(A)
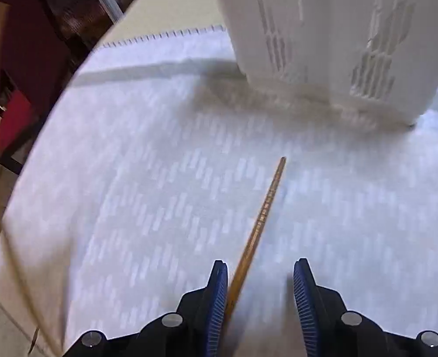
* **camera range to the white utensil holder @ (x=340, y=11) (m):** 0.103
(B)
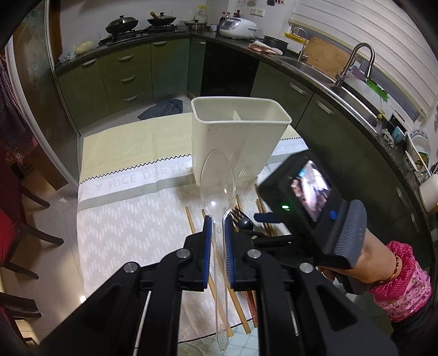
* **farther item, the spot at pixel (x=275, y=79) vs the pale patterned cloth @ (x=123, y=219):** spot at pixel (x=275, y=79)
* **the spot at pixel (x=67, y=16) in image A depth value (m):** 0.918
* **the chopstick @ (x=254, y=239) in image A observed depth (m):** 0.152
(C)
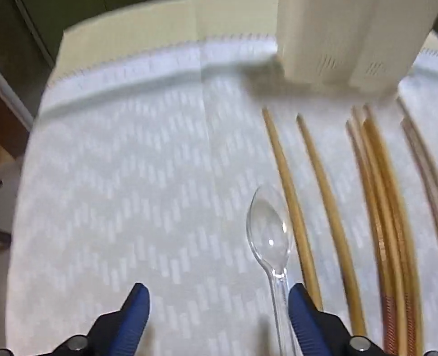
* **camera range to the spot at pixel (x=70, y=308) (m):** 0.156
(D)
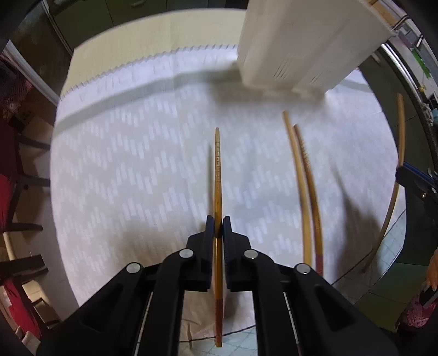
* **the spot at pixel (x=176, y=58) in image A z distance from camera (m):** 0.250
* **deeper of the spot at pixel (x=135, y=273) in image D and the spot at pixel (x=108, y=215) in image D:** spot at pixel (x=108, y=215) in image D
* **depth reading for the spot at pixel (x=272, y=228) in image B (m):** 0.297
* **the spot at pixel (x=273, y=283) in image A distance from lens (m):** 0.139
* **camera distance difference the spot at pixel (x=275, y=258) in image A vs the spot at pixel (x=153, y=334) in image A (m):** 0.074
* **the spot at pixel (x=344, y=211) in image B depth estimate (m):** 0.141
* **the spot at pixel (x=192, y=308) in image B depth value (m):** 0.204
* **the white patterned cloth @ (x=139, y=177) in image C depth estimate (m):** 0.204
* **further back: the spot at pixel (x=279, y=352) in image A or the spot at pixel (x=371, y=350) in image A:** spot at pixel (x=279, y=352) in image A
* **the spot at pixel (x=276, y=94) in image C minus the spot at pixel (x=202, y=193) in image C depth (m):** 0.047
